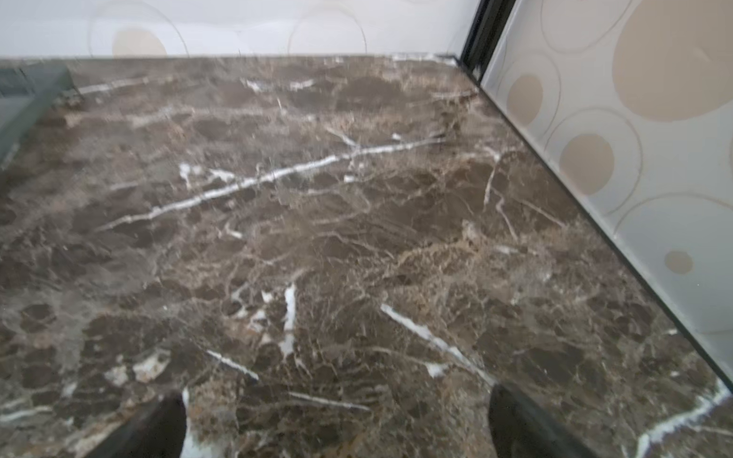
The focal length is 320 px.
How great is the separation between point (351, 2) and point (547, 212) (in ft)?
1.021

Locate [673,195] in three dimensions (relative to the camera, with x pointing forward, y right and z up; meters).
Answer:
(0.277, 0.243, 0.026)

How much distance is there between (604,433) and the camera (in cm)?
17.0

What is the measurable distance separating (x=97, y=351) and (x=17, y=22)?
0.378 m

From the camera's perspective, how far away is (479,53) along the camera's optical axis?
17.22 inches

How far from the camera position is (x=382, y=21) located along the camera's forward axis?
400mm

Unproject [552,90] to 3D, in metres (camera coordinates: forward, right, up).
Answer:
(0.367, 0.203, 0.144)

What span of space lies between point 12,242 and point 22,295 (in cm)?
4.1

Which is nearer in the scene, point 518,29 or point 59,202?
point 59,202

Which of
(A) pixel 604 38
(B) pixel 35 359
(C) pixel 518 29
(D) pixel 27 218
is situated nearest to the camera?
(B) pixel 35 359

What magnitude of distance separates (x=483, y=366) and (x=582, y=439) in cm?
5.1

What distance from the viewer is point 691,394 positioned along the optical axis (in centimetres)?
19.1

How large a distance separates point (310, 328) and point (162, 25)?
37.2cm

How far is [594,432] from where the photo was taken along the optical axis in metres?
0.170

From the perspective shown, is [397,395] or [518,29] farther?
[518,29]

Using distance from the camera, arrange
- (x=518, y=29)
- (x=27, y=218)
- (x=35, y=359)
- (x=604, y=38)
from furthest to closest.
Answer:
(x=518, y=29), (x=604, y=38), (x=27, y=218), (x=35, y=359)

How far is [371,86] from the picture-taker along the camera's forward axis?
34.0 cm

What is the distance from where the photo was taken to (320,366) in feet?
0.540

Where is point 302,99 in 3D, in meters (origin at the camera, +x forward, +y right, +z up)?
(0.308, -0.064, 0.120)

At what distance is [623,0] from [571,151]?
12.6 cm

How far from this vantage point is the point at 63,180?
206 millimetres

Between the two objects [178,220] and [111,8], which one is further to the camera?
[111,8]

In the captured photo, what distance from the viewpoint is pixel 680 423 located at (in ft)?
0.591
